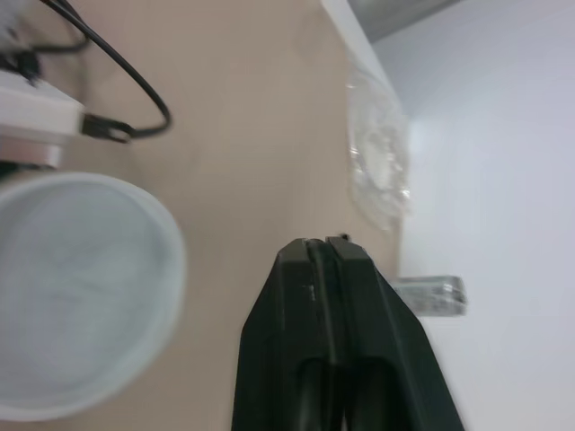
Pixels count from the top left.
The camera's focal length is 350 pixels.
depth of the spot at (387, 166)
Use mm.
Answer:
Somewhere near 665 mm.
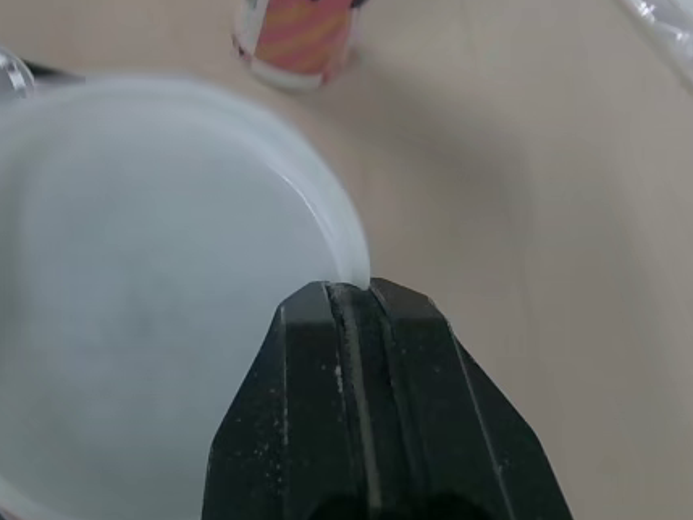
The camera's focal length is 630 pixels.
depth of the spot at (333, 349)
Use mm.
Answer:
Somewhere near 69 mm.
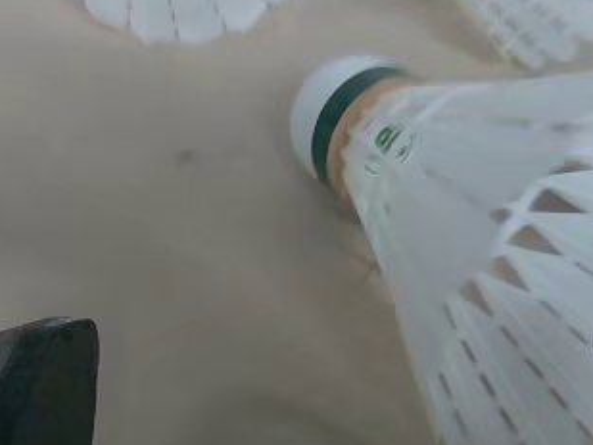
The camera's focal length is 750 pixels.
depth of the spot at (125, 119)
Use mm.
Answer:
Somewhere near 165 mm.
